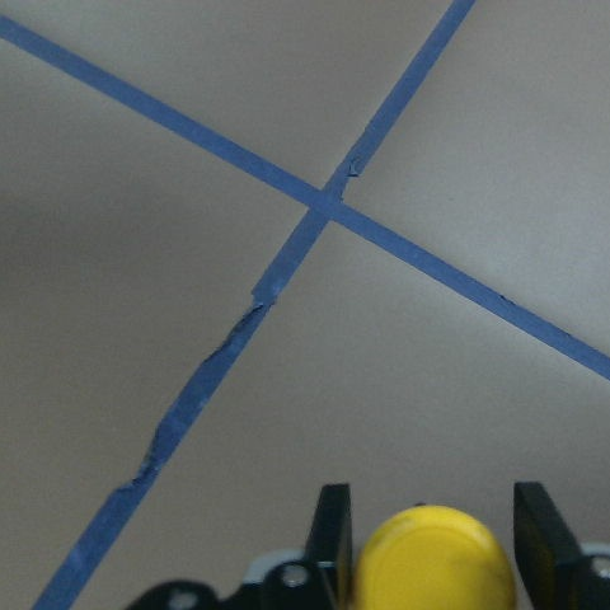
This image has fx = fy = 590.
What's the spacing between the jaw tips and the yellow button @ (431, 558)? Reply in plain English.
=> The gap between the jaw tips and the yellow button @ (431, 558) is about 0.025 m.
